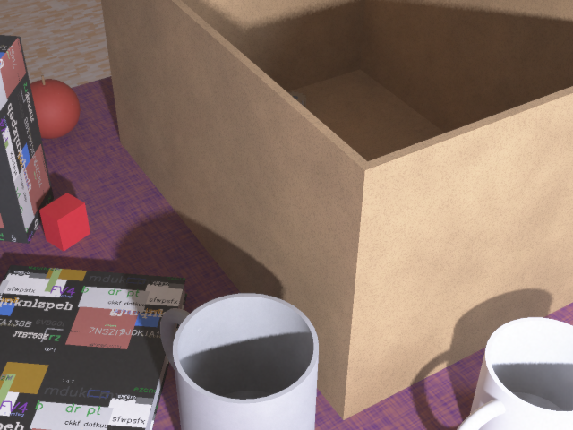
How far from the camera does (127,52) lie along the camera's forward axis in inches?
29.38

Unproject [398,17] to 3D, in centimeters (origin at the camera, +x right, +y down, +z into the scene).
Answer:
(11.7, -20.5, 88.0)

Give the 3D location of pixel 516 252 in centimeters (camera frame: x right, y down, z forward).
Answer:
(16.2, 2.6, 59.8)

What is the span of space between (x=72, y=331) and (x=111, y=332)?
0.097ft

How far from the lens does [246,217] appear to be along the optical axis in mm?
632

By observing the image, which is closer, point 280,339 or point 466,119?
point 280,339

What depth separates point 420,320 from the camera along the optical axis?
1.903 ft

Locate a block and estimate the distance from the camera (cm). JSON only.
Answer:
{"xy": [64, 221], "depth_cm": 72.0}

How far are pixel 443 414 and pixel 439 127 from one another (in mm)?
366

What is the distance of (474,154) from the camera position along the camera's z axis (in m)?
0.506

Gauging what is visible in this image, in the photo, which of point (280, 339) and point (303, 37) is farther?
point (303, 37)

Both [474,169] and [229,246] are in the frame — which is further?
[229,246]

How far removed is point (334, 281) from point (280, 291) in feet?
0.299

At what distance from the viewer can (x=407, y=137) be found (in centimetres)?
87.0

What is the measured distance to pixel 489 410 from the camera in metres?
0.522

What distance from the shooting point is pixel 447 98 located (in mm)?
855

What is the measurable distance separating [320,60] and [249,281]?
352 mm

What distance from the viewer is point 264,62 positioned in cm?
89.6
